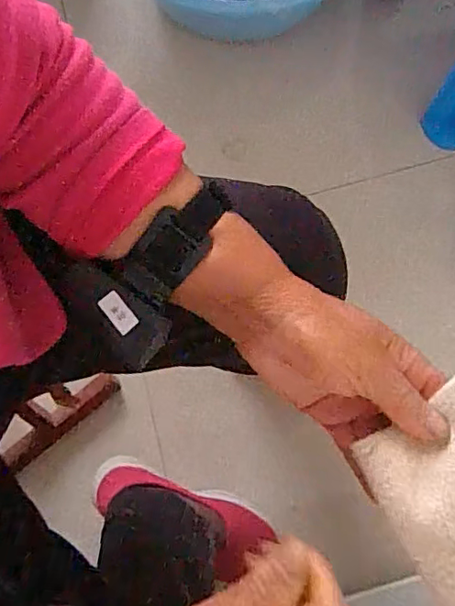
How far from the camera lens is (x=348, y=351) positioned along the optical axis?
304 millimetres

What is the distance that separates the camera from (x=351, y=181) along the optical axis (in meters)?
0.857

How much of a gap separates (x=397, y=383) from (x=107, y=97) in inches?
8.94

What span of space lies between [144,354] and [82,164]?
7.01 inches

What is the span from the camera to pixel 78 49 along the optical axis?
0.929ft

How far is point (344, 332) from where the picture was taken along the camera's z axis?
0.306 m

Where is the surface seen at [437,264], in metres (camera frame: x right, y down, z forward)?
(0.327, -0.075, 0.861)

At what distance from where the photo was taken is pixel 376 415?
0.338m

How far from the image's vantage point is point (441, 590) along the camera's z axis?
0.993 ft

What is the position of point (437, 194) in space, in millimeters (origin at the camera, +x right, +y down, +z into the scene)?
(333, -185, 849)

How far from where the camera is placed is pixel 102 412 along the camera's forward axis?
31.46 inches

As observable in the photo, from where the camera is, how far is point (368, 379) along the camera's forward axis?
0.305 meters

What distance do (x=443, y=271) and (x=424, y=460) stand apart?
2.021 feet

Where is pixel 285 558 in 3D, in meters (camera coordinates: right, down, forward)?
(0.028, 0.121, 0.308)

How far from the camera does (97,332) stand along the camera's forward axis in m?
0.404

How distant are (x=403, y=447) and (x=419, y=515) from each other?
1.21 inches

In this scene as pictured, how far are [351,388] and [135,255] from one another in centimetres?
14.3
